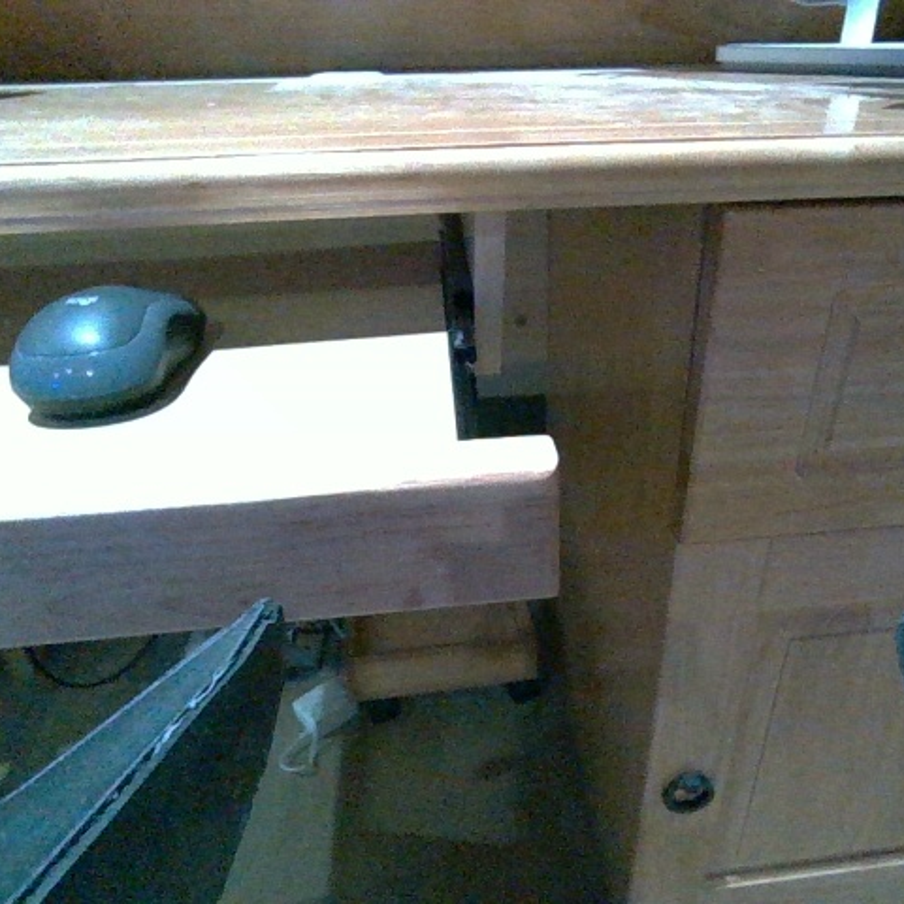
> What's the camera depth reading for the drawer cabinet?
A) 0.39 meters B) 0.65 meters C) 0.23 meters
A
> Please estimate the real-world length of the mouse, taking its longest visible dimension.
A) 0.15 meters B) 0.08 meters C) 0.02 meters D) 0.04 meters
B
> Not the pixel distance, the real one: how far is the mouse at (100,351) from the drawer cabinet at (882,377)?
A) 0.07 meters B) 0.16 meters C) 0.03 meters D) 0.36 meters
D
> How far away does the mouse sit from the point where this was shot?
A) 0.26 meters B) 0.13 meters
A
